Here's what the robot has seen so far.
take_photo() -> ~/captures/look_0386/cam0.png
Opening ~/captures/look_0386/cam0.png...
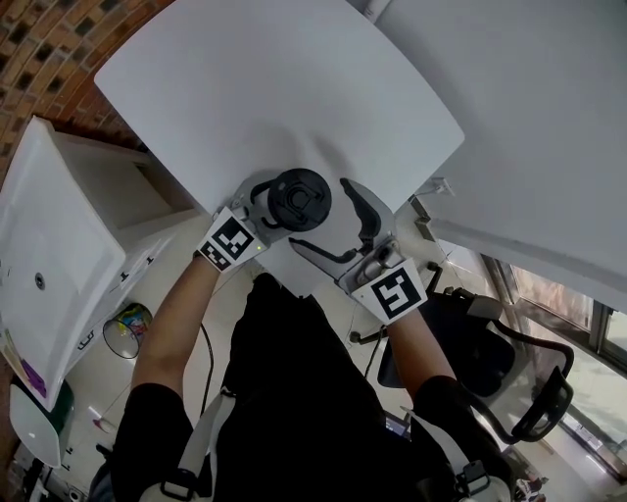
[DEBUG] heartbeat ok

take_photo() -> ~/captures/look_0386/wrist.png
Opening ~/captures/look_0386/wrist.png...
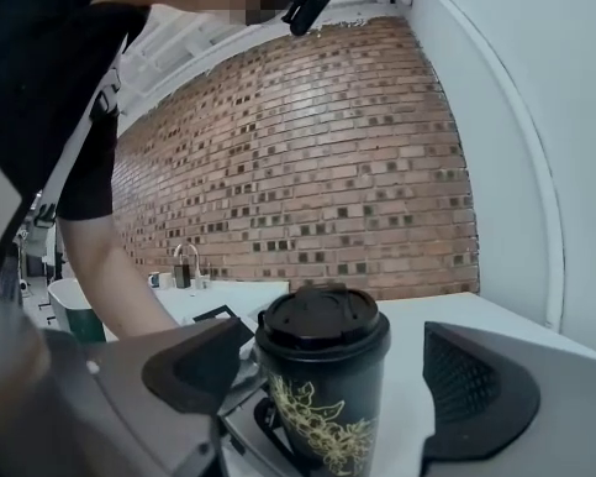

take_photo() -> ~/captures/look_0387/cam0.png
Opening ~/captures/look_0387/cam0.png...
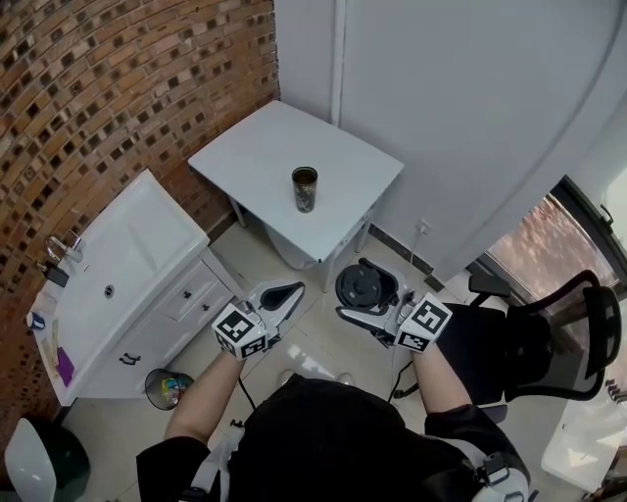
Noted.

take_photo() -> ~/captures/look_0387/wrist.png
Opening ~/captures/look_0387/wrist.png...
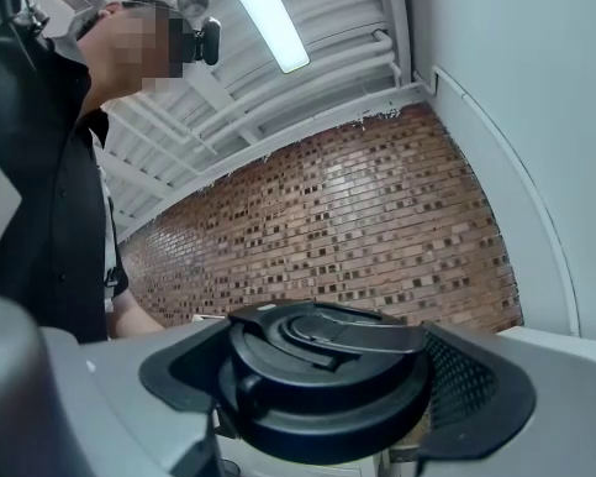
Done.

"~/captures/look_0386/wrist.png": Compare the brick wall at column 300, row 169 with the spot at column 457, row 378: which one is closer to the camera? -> the spot at column 457, row 378
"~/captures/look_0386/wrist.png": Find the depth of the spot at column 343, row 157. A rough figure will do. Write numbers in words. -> seven hundred seventy millimetres
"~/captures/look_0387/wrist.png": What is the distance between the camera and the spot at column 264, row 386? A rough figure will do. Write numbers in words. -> sixty-nine millimetres
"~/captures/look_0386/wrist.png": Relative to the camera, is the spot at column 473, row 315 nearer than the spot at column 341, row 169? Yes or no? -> yes
